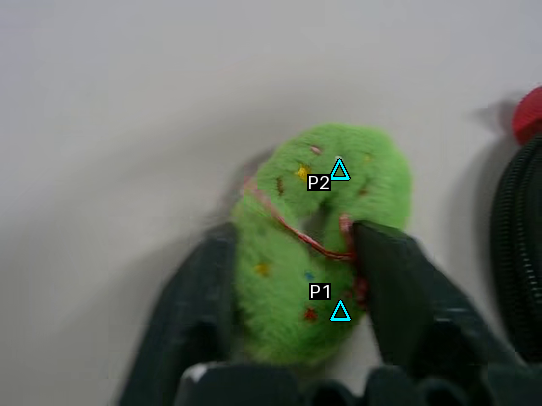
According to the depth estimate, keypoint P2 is 10.9 centimeters from the camera.
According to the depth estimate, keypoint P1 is 9.2 centimeters from the camera.
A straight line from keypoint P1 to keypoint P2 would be 4.4 centimeters long.
